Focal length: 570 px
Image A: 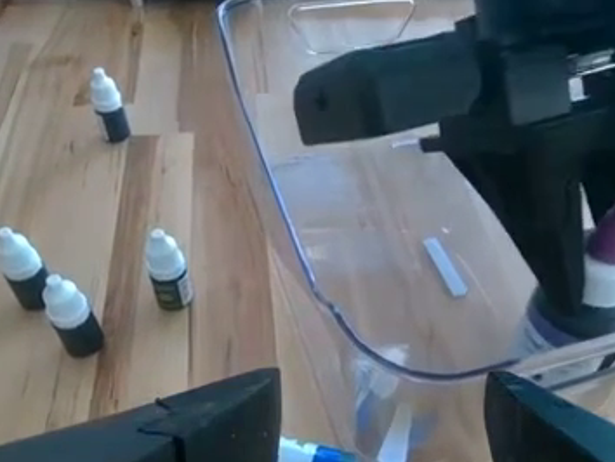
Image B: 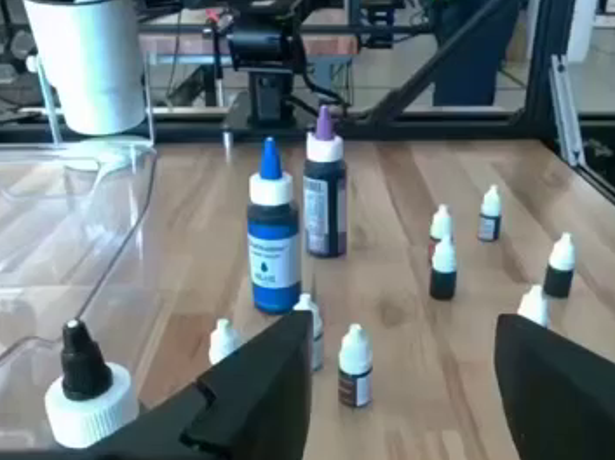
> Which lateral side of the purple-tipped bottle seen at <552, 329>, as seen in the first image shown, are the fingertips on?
left
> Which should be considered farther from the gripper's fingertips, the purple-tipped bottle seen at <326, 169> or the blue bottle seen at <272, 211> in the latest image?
the purple-tipped bottle
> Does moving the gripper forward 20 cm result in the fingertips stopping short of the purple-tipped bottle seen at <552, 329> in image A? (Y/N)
N
